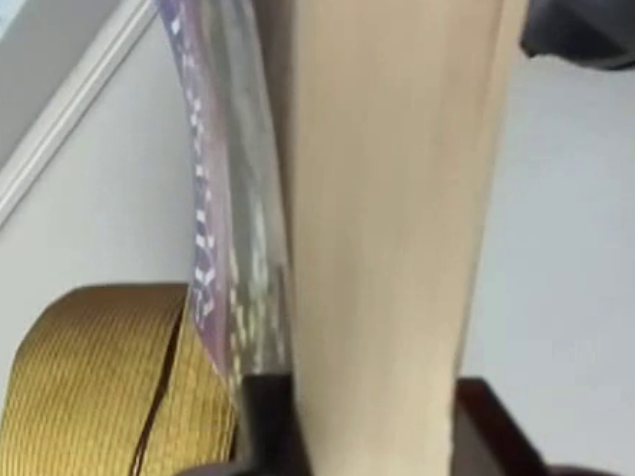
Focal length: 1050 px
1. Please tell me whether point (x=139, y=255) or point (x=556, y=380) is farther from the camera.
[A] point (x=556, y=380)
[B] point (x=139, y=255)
B
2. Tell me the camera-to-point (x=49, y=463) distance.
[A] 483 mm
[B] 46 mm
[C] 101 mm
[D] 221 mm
A
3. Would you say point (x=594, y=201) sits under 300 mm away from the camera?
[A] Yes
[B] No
B
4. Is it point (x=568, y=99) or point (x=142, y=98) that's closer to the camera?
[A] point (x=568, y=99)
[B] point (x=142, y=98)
A
